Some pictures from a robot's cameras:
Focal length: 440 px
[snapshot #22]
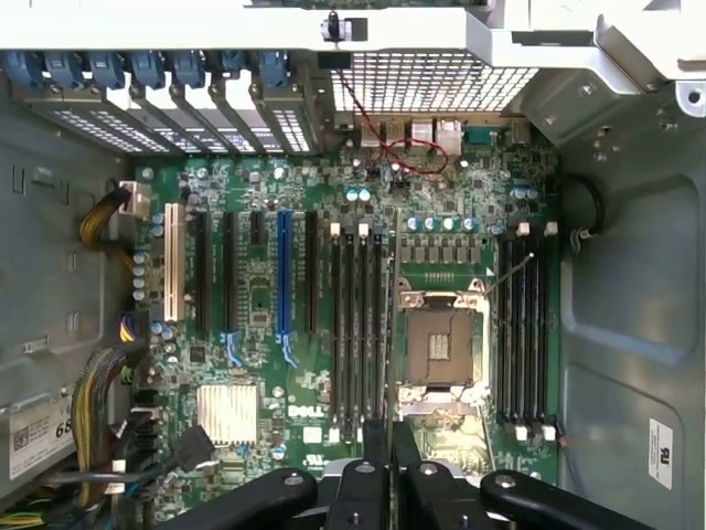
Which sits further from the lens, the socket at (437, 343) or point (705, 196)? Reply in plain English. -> The socket at (437, 343) sits farther back.
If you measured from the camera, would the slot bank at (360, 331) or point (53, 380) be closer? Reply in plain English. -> It looks like point (53, 380) is nearer.
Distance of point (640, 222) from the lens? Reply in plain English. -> Close to 23.0 centimeters.
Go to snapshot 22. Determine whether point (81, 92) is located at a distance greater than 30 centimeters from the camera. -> no
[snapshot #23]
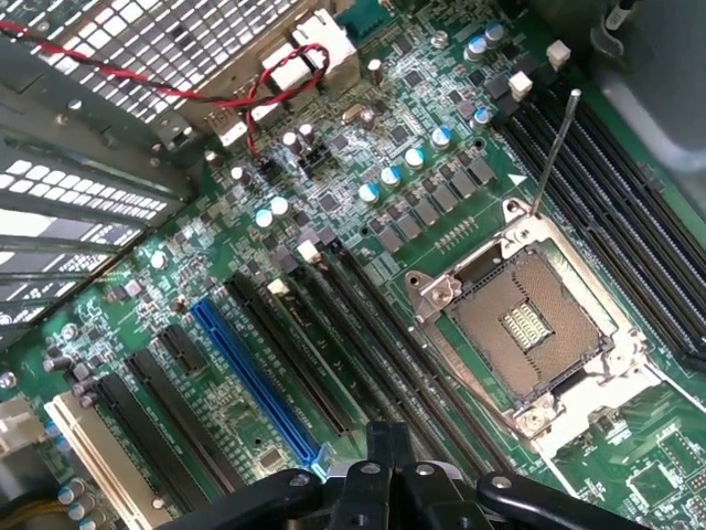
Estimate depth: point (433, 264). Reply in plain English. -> Maybe 20.4 centimeters.
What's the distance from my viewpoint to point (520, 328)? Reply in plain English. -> 20.1 centimeters, roughly.
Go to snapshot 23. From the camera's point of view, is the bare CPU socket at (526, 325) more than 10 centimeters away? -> yes
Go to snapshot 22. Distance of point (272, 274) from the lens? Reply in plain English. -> 33.0 centimeters from the camera.
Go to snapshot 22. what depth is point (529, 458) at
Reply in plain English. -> Estimated at 32.8 centimeters.
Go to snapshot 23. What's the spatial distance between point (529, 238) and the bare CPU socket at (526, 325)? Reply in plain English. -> Somewhere around 4.0 centimeters.
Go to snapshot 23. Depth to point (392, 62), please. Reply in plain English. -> Close to 20.5 centimeters.
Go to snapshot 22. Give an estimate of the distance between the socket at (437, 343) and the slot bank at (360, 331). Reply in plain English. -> Just about 5.9 centimeters.
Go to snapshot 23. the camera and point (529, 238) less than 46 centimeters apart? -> yes
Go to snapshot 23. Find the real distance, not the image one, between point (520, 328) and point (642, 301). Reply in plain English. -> They're about 5.4 centimeters apart.
